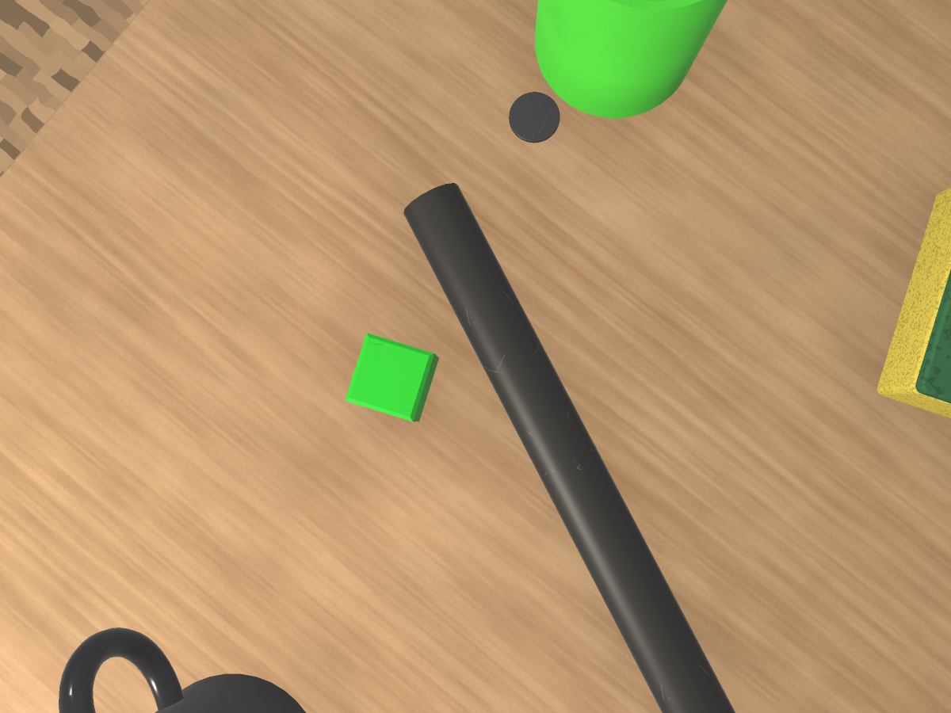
Point [219, 703] appears at a camera distance of 29.6 cm.
In this photo, of point [717, 711] and point [153, 106], the more distant one is point [153, 106].
From the viewpoint of this photo, the block at [392, 378] is 30.8 cm away.
From the lens, point [408, 399] is about 30.7 cm away.
A straight line from the block at [392, 378] to the coin at [534, 117] would be 12.7 cm long.
